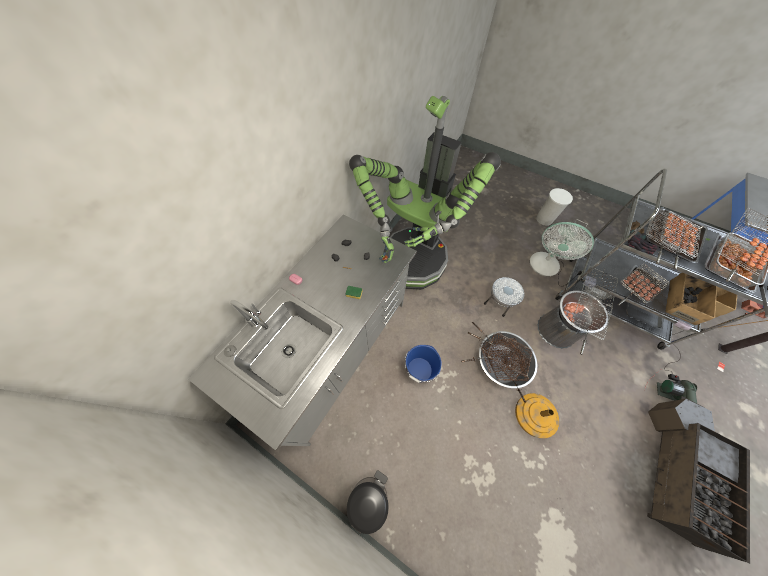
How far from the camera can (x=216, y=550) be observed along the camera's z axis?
839mm

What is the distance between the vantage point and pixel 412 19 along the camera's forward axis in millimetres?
1732

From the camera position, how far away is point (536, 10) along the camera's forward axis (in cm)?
261.3

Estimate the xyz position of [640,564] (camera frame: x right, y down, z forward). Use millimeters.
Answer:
(1673, 1803, 1869)

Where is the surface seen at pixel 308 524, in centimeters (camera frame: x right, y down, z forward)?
(-38.0, 119.0, 144.3)

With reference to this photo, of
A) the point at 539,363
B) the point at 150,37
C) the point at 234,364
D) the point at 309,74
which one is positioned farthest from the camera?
the point at 539,363

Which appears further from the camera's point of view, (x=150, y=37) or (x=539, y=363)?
(x=539, y=363)

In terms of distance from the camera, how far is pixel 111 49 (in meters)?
0.73

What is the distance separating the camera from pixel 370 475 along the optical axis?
2.09m

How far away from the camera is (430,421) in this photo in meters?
2.27

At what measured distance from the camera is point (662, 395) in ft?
7.80

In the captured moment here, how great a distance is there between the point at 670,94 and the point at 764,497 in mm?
3267

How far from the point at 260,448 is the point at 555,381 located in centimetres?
241.4

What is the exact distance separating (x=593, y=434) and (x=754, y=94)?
301.7 centimetres

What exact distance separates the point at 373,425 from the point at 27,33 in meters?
2.40

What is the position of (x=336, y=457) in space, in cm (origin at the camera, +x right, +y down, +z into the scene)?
(-35.5, 126.8, 214.4)

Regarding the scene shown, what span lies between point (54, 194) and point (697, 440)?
3465 millimetres

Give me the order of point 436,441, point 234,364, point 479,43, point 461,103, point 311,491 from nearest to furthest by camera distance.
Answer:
point 234,364
point 311,491
point 436,441
point 479,43
point 461,103

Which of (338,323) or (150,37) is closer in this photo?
(150,37)

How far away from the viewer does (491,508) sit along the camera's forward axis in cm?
200.4

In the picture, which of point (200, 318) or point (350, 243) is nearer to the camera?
point (200, 318)

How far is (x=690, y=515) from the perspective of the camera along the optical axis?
174.1cm

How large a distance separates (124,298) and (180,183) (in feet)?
1.54
